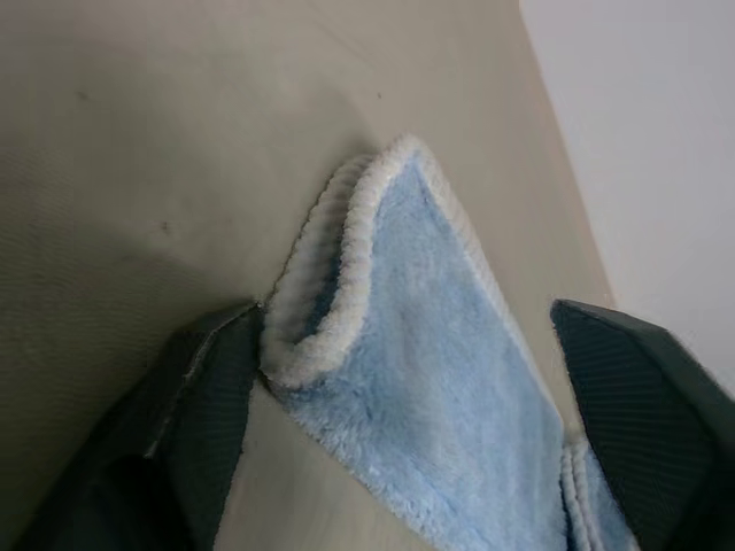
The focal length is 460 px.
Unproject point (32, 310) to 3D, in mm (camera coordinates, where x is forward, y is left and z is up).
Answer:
(67, 50, -5)

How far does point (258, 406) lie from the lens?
0.093 metres

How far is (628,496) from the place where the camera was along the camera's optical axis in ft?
0.247

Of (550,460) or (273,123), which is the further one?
(550,460)

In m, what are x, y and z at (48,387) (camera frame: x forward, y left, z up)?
(0.067, 0.048, -0.017)

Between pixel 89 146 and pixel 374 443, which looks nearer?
pixel 89 146

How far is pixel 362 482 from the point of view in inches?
4.58

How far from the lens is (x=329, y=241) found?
112 mm

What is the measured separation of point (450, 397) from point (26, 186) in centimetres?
13.0

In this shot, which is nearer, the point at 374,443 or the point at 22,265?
the point at 22,265

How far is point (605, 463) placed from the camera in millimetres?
82

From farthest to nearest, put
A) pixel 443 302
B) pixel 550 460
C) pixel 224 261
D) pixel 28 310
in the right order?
pixel 550 460 → pixel 443 302 → pixel 224 261 → pixel 28 310

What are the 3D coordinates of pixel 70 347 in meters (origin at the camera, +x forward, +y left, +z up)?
(0.070, 0.046, -0.011)

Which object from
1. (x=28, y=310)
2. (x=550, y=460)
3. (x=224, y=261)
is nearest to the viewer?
(x=28, y=310)

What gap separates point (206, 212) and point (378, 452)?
0.072 metres

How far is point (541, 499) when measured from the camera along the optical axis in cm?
22.6

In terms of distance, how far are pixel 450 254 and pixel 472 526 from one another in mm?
98

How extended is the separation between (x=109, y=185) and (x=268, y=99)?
0.051 m

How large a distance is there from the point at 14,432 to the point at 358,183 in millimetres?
89

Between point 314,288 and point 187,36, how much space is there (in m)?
0.061

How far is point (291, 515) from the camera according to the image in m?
0.096

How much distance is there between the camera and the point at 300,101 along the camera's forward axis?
0.410ft

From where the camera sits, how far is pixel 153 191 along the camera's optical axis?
3.25 inches
